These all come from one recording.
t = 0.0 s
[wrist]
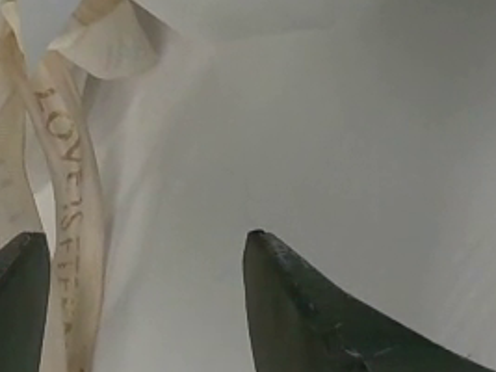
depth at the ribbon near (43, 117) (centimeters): 21.5
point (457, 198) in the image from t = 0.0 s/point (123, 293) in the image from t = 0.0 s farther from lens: point (123, 293) in the image from t = 0.0 s
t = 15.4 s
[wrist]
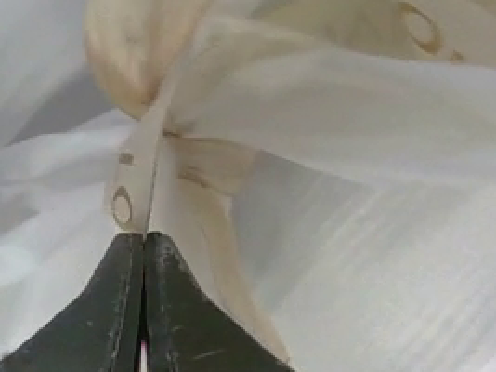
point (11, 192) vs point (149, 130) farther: point (11, 192)
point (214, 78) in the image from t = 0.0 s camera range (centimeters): 24.2
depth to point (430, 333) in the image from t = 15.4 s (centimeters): 21.5
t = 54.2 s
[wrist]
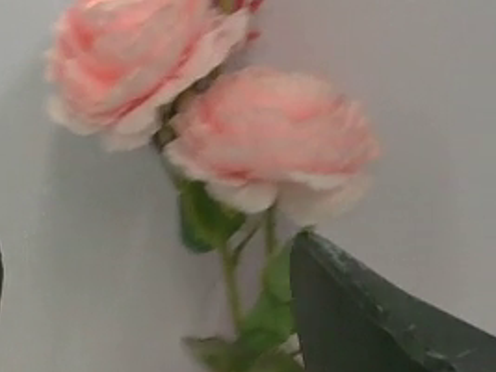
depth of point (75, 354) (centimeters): 38.0
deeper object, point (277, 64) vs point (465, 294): point (465, 294)
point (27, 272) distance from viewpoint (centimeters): 35.4
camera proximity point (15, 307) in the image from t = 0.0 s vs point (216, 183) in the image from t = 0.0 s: point (15, 307) in the image from t = 0.0 s
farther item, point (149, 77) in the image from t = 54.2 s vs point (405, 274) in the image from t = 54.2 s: point (405, 274) in the image from t = 54.2 s
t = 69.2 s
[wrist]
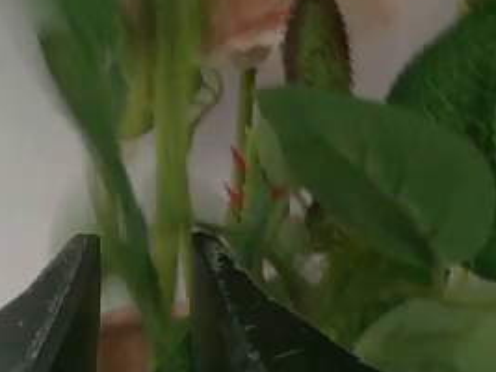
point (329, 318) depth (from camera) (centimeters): 14.4
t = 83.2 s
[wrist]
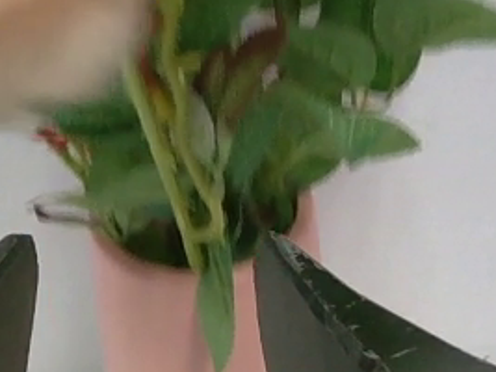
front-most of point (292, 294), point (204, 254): point (292, 294)
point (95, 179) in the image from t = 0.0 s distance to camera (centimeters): 23.1
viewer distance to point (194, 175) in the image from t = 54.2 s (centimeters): 25.3
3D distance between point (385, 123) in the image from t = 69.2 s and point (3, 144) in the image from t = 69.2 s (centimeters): 19.3
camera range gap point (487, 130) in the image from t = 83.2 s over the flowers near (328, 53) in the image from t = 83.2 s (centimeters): 18.7
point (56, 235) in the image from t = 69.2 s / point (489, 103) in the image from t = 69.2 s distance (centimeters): 20.8
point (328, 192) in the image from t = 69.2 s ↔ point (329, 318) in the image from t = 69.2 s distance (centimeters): 3.4
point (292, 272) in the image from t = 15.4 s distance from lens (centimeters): 22.0
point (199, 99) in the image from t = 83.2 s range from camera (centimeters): 21.2
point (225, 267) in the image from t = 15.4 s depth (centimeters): 21.2
